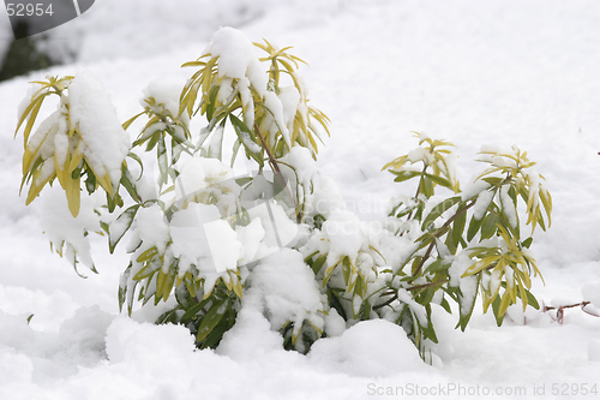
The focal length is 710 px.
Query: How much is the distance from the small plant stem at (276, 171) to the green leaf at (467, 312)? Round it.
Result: About 31 cm
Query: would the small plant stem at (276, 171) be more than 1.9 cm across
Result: No
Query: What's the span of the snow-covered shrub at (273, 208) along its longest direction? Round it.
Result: About 70 cm
